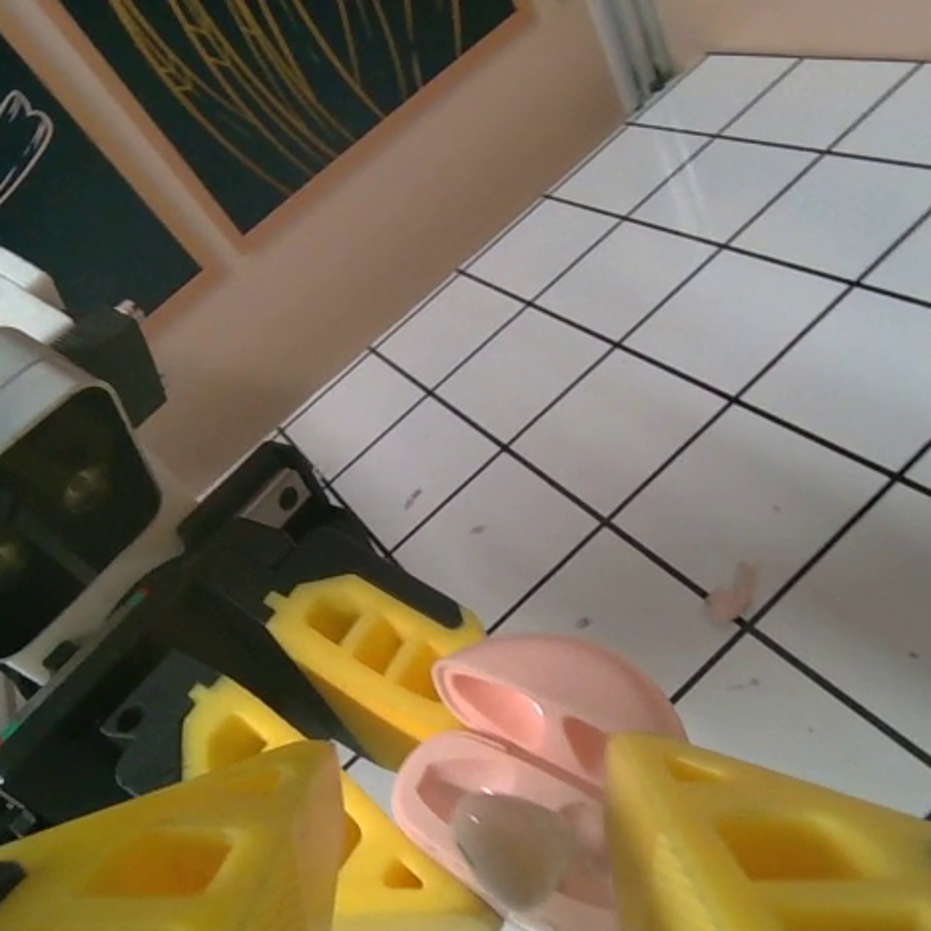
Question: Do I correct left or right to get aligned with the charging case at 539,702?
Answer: right

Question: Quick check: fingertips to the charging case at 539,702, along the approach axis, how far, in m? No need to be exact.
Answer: 0.02m

